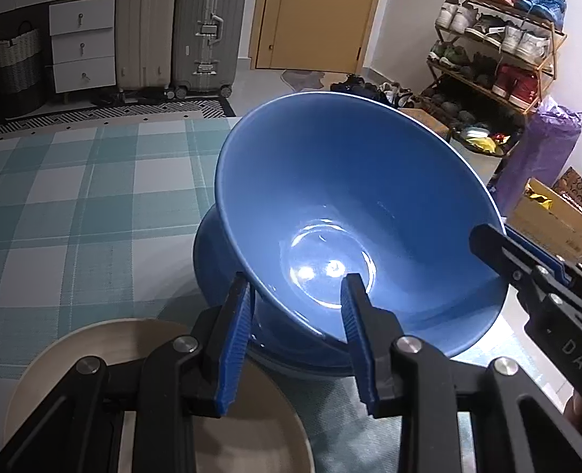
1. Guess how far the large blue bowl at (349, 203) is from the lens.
9.8 inches or so.
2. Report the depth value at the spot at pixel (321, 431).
I'd say 10.5 inches.
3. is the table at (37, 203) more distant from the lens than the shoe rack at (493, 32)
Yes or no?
No
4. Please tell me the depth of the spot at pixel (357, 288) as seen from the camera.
Close to 4.4 inches.
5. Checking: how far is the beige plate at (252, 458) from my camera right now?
Roughly 8.7 inches from the viewpoint.
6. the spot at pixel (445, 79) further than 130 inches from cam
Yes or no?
No
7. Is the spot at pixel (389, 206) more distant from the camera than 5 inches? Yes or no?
Yes
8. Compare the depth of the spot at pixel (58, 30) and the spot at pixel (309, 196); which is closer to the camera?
Going with the spot at pixel (309, 196).
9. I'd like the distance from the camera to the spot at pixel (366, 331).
I'd estimate 3.5 inches.
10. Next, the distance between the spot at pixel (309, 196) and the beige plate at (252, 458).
8.5 inches or so.
